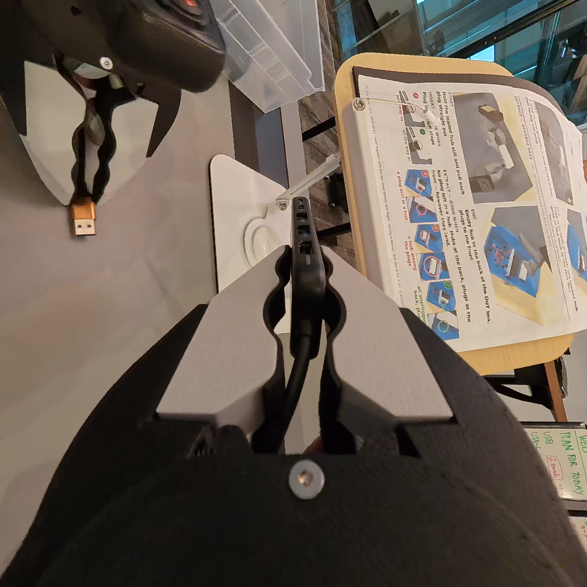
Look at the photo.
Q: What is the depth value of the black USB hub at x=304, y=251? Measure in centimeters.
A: About 11.3 cm.
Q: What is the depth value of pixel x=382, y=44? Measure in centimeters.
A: About 398.8 cm.
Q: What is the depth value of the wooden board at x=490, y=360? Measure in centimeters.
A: About 28.0 cm.
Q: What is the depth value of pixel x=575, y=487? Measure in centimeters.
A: About 99.5 cm.
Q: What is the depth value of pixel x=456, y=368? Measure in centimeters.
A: About 7.4 cm.
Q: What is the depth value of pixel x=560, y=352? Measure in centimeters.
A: About 29.7 cm.
